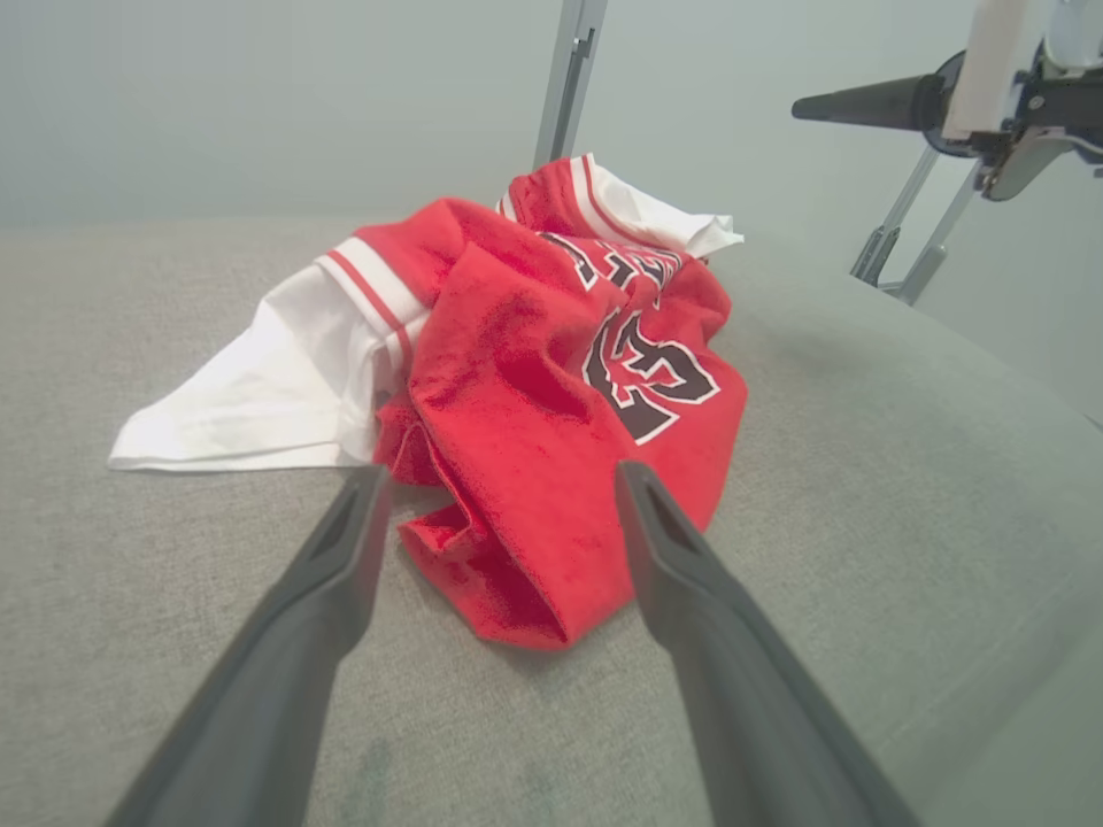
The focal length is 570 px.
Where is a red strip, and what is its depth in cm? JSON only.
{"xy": [382, 308], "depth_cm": 19.4}
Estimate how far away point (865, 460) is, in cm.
30.3
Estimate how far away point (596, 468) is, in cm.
19.9
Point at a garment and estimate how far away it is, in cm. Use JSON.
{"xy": [499, 329], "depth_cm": 19.4}
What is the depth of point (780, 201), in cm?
109.3
